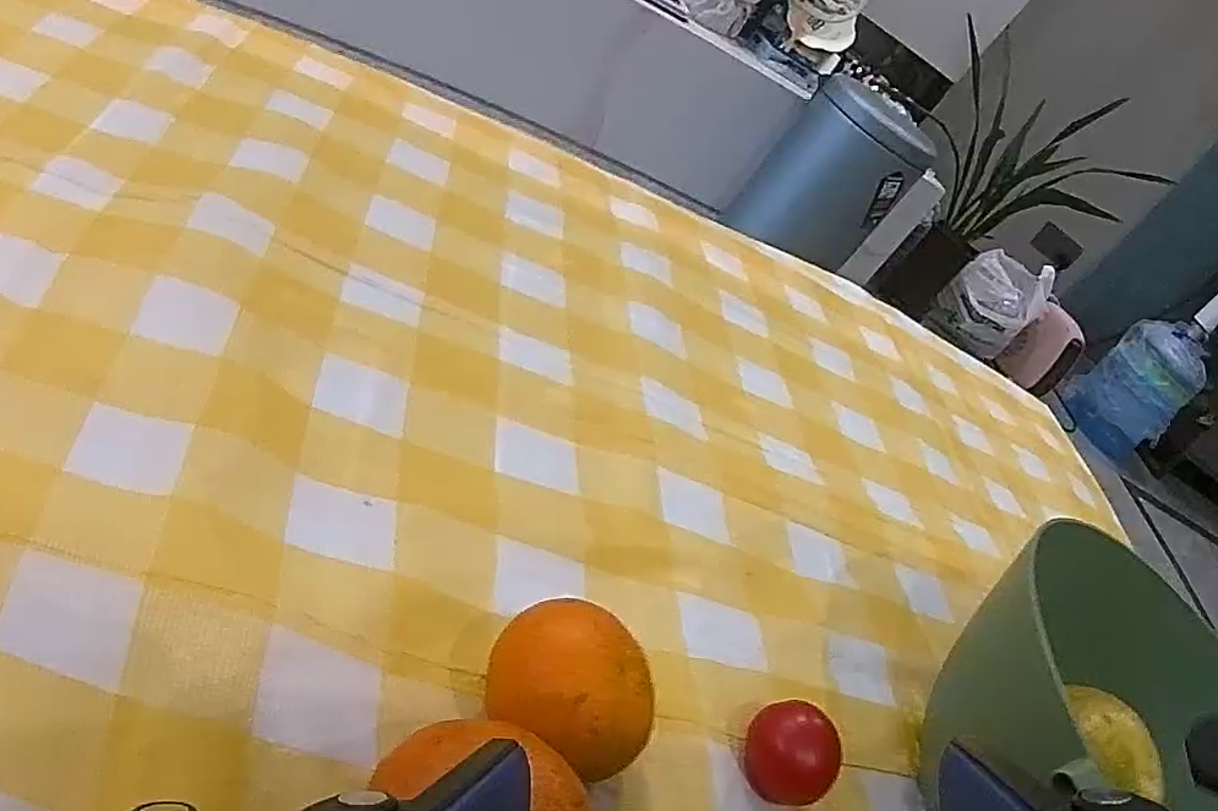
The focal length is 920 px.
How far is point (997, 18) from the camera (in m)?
1.803
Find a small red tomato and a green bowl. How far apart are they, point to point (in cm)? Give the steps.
Small red tomato: at (793, 756), depth ≈ 26.0 cm
Green bowl: at (1080, 612), depth ≈ 36.8 cm
Offset across the image ≈ 13.3 cm
Depth offset = 36.8 - 26.0 = 10.8 cm
Straight-line distance = √(offset across the image² + depth offset²) = √(13.3² + 10.8²) = 17.1 cm
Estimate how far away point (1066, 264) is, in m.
2.402
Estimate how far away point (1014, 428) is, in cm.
64.3
